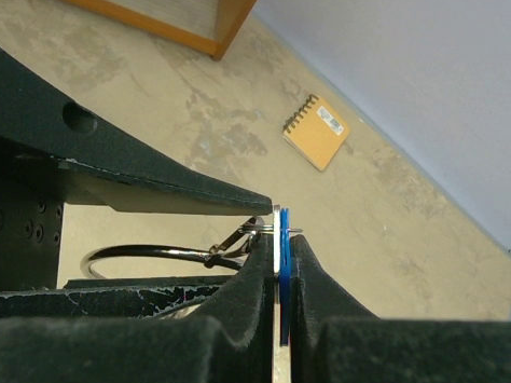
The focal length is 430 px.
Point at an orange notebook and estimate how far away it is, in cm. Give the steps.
Position in the image: (315, 130)
Edge pixels: (296, 111), (337, 149)
Size in pixels = √((337 − 296)² + (149 − 111)²) = 56 px
Real size ≈ 8.5 cm
Depth = focal length × real size ÷ size in pixels = 430 × 8.5 ÷ 56 = 65.3 cm
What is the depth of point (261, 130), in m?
0.598
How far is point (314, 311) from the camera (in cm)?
8.1
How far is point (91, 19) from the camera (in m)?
0.524
